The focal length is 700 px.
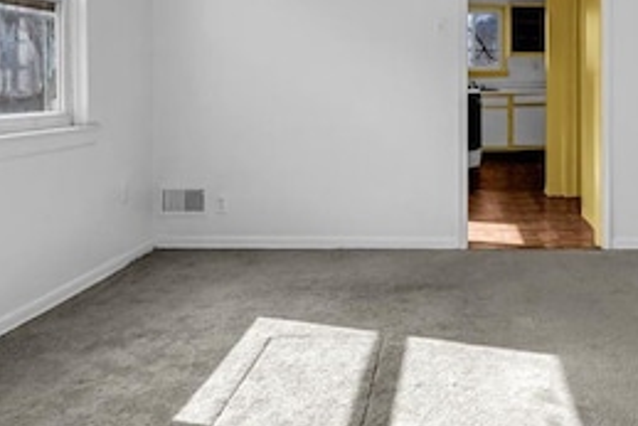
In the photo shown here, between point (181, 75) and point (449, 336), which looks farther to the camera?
point (181, 75)

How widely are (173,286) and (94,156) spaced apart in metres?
0.81

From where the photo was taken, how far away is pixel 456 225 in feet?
14.3

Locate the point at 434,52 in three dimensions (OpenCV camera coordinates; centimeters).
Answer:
(73, -101, 421)

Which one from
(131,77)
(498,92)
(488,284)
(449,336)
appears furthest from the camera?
(498,92)

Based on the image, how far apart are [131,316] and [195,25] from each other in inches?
76.0

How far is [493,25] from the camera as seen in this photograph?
9332mm

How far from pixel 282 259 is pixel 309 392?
1820mm

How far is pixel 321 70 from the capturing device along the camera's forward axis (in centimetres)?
434

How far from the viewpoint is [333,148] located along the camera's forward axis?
4.41 m

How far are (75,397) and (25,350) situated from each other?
552mm

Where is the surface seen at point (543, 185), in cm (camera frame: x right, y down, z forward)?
(237, -29, 707)

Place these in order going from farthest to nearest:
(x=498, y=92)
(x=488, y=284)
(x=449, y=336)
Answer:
(x=498, y=92), (x=488, y=284), (x=449, y=336)

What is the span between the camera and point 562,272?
3791 millimetres

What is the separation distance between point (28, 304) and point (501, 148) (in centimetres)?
752

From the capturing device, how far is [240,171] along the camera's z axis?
4516 mm

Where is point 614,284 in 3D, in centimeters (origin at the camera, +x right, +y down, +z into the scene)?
(154, 37, 352)

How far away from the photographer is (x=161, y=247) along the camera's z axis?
464 cm

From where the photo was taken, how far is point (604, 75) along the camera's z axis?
161 inches

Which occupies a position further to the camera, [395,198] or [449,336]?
[395,198]

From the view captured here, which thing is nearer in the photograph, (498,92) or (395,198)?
(395,198)

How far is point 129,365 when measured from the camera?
2800mm

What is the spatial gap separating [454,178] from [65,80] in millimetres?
2256
